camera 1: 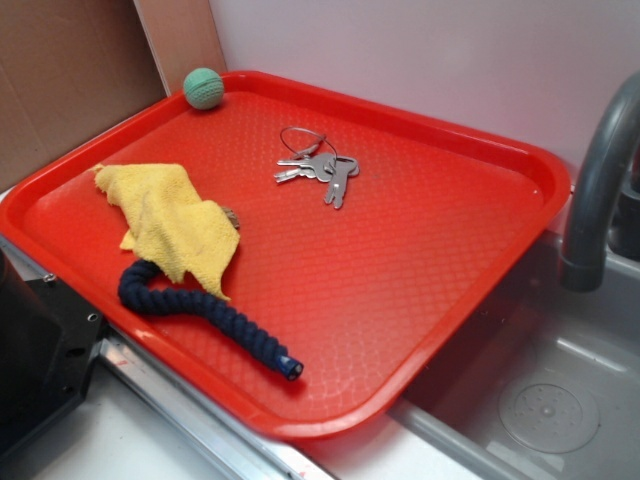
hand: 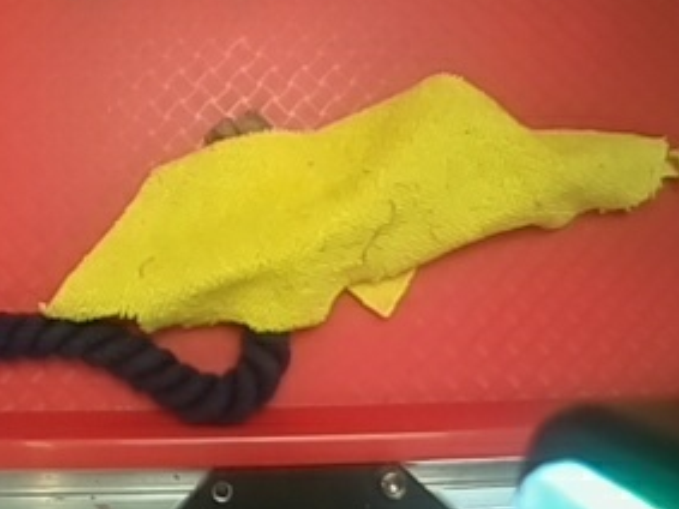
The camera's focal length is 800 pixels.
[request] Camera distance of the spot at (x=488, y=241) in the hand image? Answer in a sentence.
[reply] As far as I can tell, the spot at (x=488, y=241) in the hand image is 0.307 meters from the camera.
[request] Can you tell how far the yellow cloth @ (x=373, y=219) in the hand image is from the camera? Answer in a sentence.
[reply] The depth of the yellow cloth @ (x=373, y=219) in the hand image is 0.280 meters.
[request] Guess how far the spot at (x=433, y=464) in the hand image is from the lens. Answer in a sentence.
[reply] The spot at (x=433, y=464) in the hand image sits 0.296 meters from the camera.
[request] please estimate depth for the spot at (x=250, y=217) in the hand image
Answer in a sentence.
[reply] Along the camera's viewing axis, the spot at (x=250, y=217) in the hand image is 0.281 meters out.
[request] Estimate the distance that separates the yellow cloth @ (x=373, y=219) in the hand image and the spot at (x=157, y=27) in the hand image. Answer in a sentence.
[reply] Going straight from the yellow cloth @ (x=373, y=219) in the hand image to the spot at (x=157, y=27) in the hand image covers 0.110 meters.
